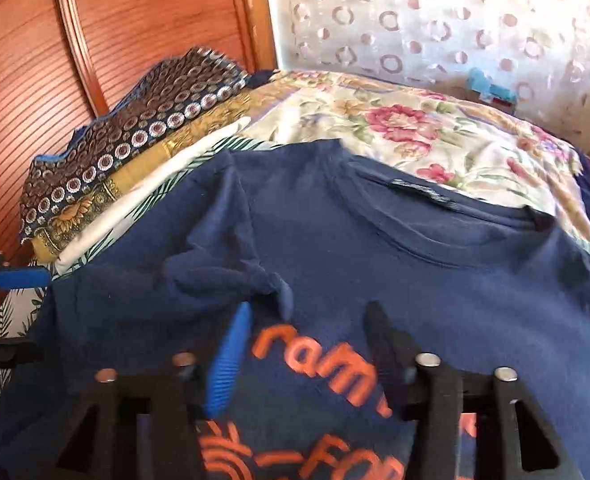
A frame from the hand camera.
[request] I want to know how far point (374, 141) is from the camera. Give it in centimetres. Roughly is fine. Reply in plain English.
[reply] The z-distance from the camera to point (374, 141) is 66cm.
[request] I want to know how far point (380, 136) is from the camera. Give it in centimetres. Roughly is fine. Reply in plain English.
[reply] The z-distance from the camera to point (380, 136) is 68cm.
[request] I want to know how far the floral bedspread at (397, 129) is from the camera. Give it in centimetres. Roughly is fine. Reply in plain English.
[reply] The z-distance from the camera to the floral bedspread at (397, 129) is 71cm.
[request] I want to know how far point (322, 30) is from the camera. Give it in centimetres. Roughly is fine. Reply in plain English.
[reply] The z-distance from the camera to point (322, 30) is 151cm.
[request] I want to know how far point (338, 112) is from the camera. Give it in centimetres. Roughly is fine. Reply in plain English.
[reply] The z-distance from the camera to point (338, 112) is 80cm.
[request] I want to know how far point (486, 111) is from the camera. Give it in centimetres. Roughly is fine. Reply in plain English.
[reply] The z-distance from the camera to point (486, 111) is 75cm.
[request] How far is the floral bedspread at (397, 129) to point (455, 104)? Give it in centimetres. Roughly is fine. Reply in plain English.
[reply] The Euclidean distance from the floral bedspread at (397, 129) to point (455, 104) measures 35cm.
